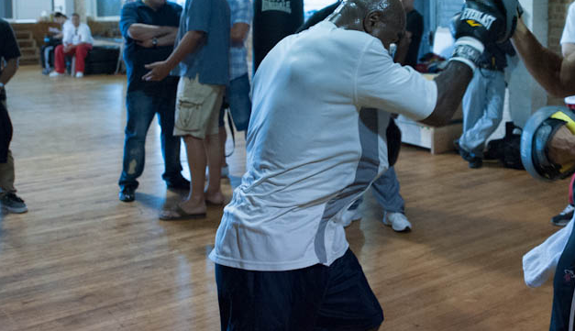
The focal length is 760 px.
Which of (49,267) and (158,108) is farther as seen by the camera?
(158,108)

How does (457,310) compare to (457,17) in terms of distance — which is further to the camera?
(457,310)

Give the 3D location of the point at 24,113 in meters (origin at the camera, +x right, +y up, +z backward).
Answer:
(-3.18, 0.63, -9.35)

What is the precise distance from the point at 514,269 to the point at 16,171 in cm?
404

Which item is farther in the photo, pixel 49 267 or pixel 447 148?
pixel 447 148

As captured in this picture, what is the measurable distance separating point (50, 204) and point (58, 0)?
15.8 m

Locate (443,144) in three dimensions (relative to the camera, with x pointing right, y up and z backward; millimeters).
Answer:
(1385, 187, -6690)

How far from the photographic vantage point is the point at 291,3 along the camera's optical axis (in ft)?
15.3

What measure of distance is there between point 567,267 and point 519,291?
1.63m

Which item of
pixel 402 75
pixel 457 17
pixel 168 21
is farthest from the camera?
pixel 168 21

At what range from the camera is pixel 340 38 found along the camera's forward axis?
1.76m

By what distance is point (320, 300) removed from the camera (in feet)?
6.16

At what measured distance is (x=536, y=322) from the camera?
10.2 ft

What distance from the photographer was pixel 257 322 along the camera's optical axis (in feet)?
5.88

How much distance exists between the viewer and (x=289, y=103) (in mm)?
1785

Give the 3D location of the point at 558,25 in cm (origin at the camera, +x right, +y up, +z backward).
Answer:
(231, 120, -639)

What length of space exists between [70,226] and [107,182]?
3.68 feet

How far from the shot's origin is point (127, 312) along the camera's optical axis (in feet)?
10.8

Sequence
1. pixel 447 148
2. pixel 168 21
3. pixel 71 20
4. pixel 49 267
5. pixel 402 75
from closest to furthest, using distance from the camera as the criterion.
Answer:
1. pixel 402 75
2. pixel 49 267
3. pixel 168 21
4. pixel 447 148
5. pixel 71 20

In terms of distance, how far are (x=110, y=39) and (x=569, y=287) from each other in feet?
50.6

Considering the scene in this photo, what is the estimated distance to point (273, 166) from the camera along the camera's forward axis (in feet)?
5.98

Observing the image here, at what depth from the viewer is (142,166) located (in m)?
5.21

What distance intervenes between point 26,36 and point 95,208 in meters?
13.8
